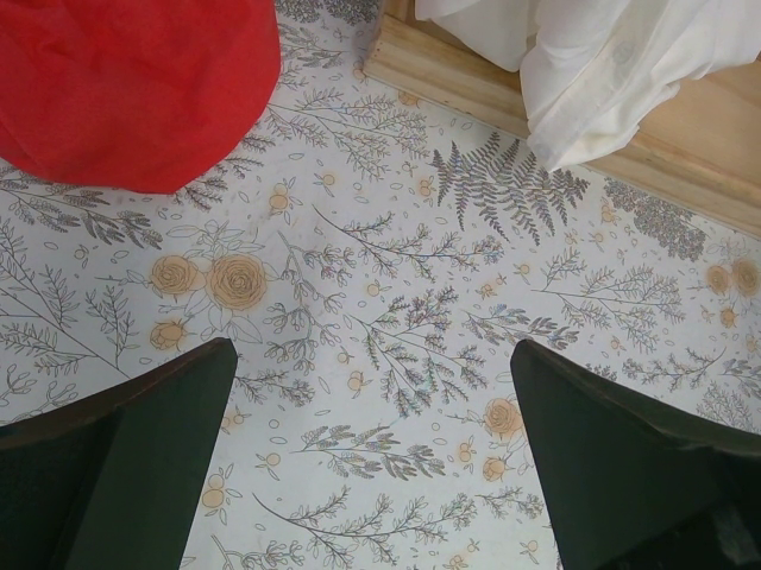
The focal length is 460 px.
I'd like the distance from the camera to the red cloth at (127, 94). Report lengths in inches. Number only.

11.0

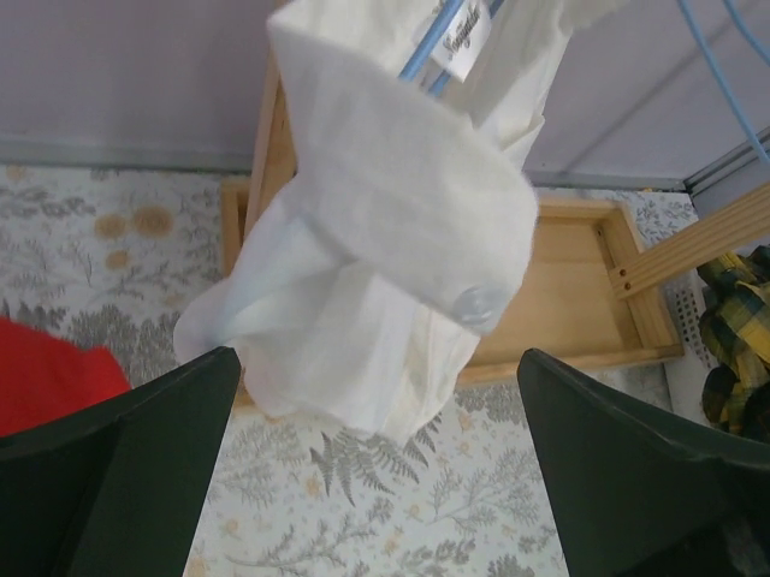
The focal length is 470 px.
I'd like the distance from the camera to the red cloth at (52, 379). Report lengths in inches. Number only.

15.2

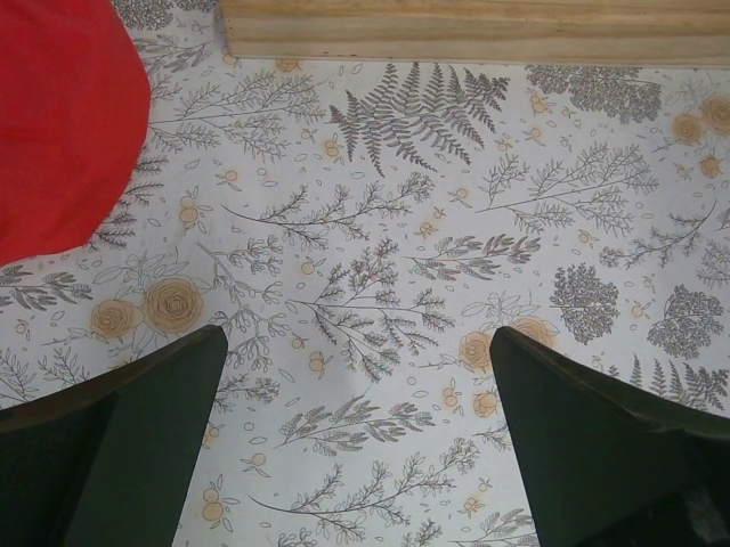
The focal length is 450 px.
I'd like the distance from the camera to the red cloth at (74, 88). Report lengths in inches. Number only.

11.4

